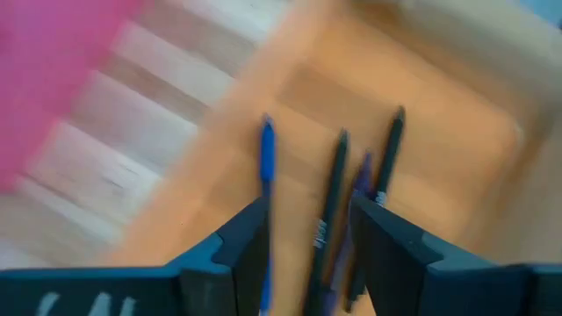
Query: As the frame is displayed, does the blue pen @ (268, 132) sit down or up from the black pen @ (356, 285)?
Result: Up
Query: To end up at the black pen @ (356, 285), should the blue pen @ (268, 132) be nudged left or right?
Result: Right
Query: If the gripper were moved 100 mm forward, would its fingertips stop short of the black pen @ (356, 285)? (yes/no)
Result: No
